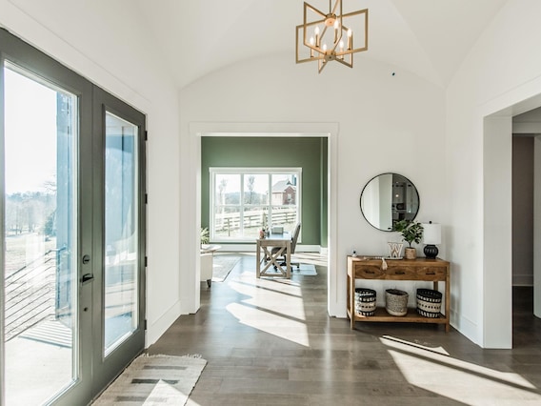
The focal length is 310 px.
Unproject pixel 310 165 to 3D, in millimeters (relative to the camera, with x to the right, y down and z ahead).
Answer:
(1189, -1095, 8862)

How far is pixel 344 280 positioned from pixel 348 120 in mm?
2025

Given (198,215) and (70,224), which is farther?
(198,215)

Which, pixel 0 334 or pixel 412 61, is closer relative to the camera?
pixel 0 334

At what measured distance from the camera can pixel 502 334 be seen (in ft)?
9.72

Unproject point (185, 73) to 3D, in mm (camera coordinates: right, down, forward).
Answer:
(-1014, -1542, 3687)

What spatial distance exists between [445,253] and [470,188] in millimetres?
910

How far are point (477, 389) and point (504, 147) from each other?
2236mm

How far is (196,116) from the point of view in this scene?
394 cm

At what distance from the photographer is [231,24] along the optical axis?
3.21 m

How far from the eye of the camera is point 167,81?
3.52m

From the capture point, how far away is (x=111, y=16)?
7.91 ft

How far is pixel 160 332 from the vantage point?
3.32m

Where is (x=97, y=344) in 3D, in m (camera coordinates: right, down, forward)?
(-1.27, 1.04, 2.29)

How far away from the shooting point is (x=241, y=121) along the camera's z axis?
3908mm

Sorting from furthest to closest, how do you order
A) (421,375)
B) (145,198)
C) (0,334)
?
(145,198) > (421,375) > (0,334)

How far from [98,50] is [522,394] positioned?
4.07m

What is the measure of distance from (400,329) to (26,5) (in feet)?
13.6

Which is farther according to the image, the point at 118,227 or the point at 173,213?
the point at 173,213

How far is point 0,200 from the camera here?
154cm

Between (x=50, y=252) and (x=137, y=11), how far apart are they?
219 centimetres

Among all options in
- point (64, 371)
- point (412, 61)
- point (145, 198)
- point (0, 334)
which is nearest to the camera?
point (0, 334)

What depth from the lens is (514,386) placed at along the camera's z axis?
92.2 inches
